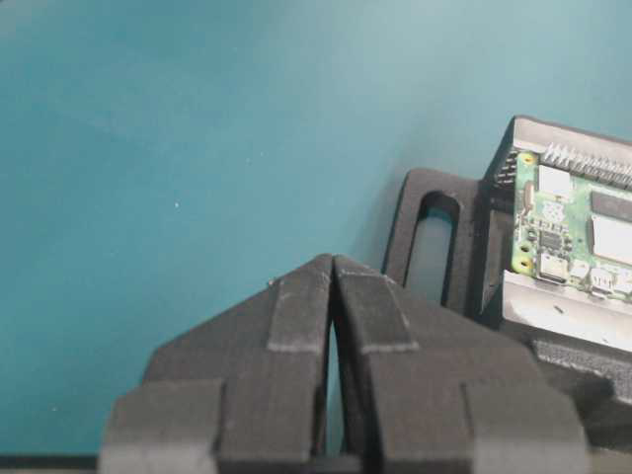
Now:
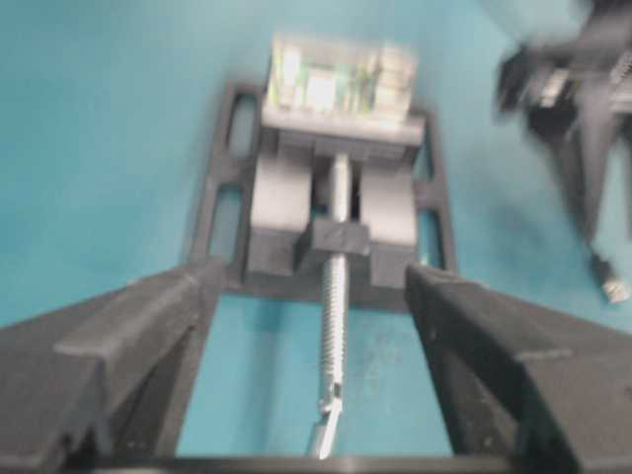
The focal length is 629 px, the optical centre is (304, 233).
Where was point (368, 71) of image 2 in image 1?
out of view
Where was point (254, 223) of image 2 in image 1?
out of view
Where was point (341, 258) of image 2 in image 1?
out of view
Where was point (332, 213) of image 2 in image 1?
out of view
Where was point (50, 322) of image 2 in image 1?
on the gripper
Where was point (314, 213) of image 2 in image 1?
out of view
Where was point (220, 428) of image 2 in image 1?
out of view
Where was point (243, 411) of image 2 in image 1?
out of view
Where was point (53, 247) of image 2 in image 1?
out of view
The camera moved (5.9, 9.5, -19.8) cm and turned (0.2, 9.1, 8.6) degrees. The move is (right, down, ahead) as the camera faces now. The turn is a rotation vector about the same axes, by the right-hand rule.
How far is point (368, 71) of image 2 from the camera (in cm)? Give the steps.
Match in image 1: out of view, so can't triangulate
Depth: about 39.9 cm
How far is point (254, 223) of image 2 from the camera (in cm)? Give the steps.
Match in image 1: out of view, so can't triangulate
Depth: about 34.6 cm
